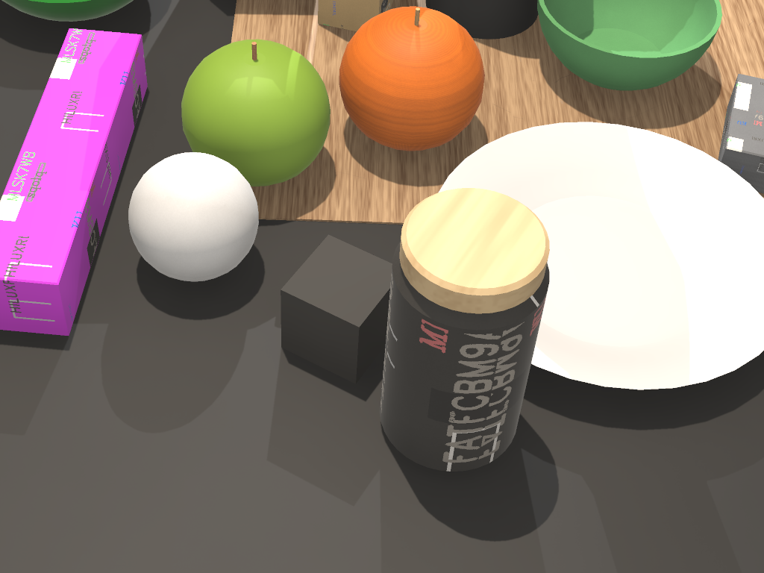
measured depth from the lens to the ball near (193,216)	61.7 centimeters
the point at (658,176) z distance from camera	71.8 centimeters
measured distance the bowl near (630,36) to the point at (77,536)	47.9 centimeters
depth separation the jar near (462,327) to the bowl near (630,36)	30.8 centimeters
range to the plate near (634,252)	68.8 centimeters
